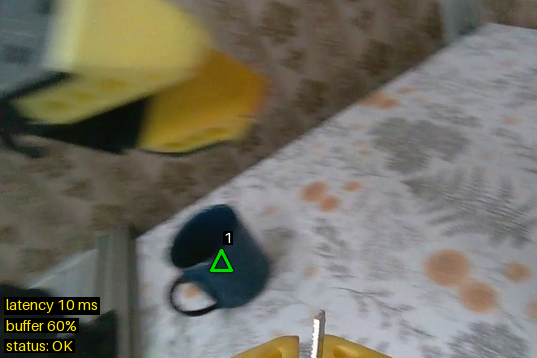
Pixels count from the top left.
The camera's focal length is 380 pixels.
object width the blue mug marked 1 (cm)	10.4
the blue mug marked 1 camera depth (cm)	36.5
